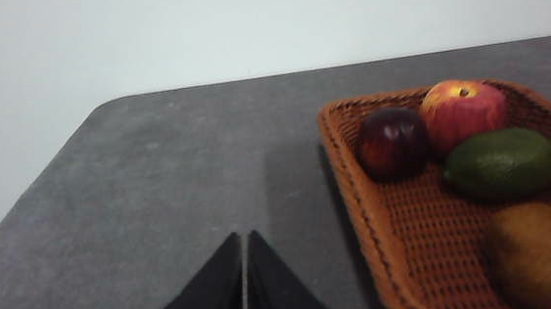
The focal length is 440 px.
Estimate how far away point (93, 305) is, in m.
0.332
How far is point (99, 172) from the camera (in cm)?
52.4
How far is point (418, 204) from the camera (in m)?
0.364
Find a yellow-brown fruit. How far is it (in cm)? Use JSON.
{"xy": [521, 253], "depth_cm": 25.0}
